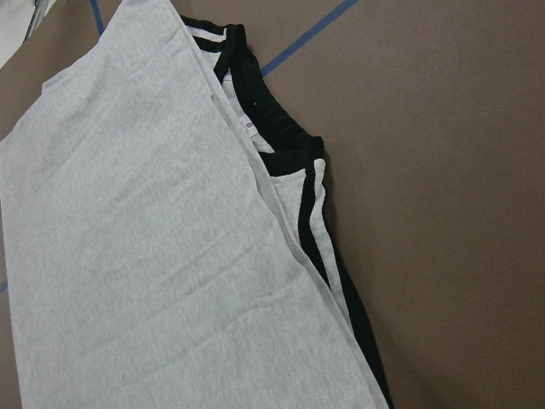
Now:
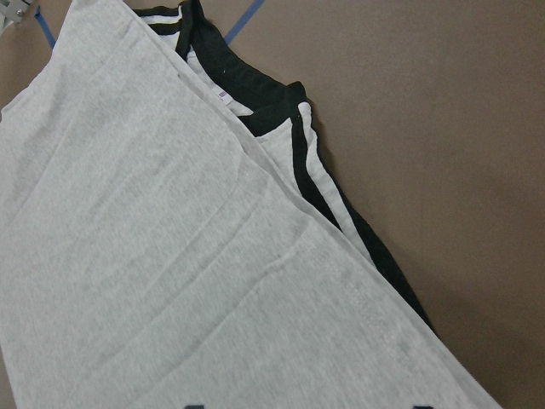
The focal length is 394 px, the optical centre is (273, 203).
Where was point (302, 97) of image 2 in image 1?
[320, 152]
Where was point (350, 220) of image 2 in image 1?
[338, 279]
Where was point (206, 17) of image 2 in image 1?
[248, 45]
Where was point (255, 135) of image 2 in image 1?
[271, 175]
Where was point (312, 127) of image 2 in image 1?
[322, 183]
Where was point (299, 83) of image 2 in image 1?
[320, 138]
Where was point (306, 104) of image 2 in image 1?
[322, 160]
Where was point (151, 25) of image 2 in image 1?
[195, 38]
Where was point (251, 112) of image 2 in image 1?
[272, 150]
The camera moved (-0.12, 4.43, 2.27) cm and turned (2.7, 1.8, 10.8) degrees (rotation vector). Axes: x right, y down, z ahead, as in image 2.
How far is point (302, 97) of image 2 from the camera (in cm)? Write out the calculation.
In image 1: (320, 152)
Lens distortion: small
Without the rotation = (320, 152) rotated by (-2.7, -1.8, -10.8) degrees = (299, 164)
Shift in y = 164 − 97 = 67 px
Pixels from centre = 164 − 203 = -39 px
Depth = (focal length × move down − pixels from centre × move ahead) / shift = (394 × 4.43 − (-39) × 2.27) / 67 = (1745.42 − (-88.53)) / 67 = 1833.95 / 67 = 27.4 cm
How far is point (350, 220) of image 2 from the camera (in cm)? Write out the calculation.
In image 1: (338, 279)
Lens distortion: small
Without the rotation = (338, 279) rotated by (-2.7, -1.8, -10.8) degrees = (341, 285)
Shift in y = 285 − 220 = 65 px
Pixels from centre = 285 − 203 = 82 px
Depth = (focal length × move down − pixels from centre × move ahead) / shift = (394 × 4.43 − 82 × 2.27) / 65 = (1745.42 − 186.14) / 65 = 1559.28 / 65 = 24.0 cm
